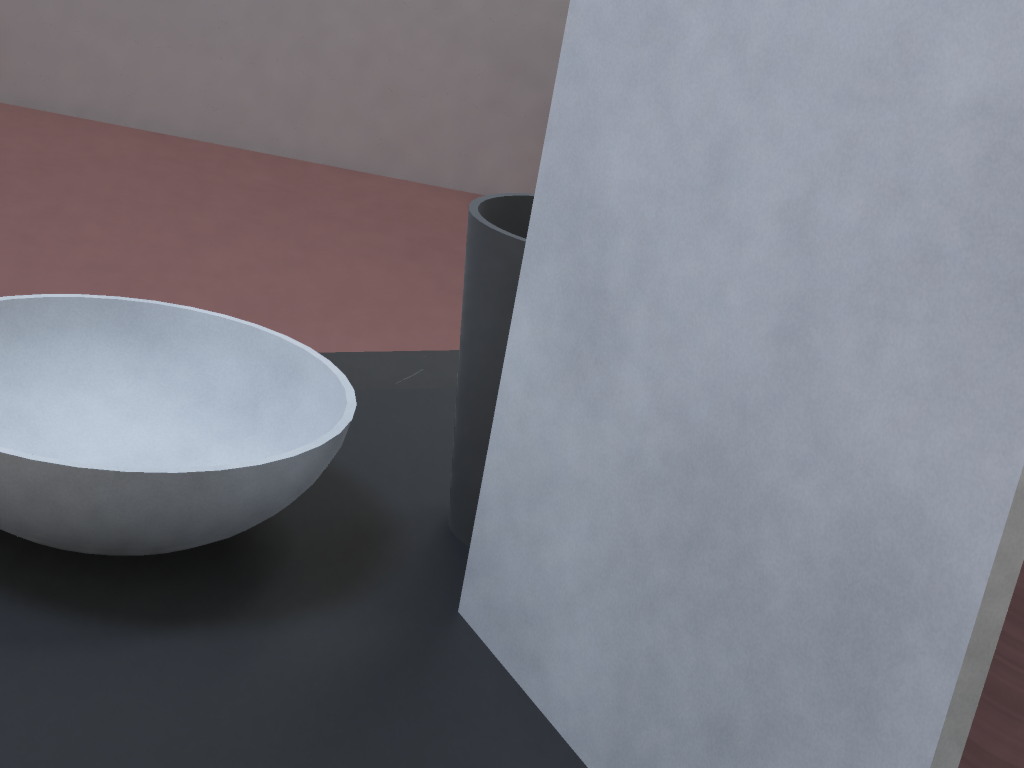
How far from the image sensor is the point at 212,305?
2776 millimetres

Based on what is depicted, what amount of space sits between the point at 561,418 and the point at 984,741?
0.138 metres

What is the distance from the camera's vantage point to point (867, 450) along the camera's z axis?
12.57 inches

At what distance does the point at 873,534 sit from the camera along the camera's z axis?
318 mm

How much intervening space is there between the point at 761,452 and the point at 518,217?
20.5 centimetres

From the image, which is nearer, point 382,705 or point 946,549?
point 946,549

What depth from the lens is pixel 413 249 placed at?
333.3 cm

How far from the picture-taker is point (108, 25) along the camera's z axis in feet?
12.591

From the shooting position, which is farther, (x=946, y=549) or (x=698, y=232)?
(x=698, y=232)

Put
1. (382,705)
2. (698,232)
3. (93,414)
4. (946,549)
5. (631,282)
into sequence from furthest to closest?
(93,414) → (382,705) → (631,282) → (698,232) → (946,549)

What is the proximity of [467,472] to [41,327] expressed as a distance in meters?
0.156

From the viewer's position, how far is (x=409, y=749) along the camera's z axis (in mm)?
410

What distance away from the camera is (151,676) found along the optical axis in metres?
0.421

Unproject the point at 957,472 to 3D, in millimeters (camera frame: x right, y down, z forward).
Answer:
(83, 16, 297)

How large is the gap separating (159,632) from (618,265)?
164mm

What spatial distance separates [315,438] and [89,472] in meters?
0.106

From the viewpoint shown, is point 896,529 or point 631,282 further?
point 631,282

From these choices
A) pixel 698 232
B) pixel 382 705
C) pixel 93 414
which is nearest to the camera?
pixel 698 232

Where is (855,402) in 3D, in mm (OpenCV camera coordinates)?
(69, 4, 322)

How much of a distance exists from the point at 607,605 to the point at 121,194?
3082 millimetres

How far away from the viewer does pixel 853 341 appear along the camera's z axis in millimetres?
323

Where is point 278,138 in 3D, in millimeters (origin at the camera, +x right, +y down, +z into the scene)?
(-570, -600, 3893)

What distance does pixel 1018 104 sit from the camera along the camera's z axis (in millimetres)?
283
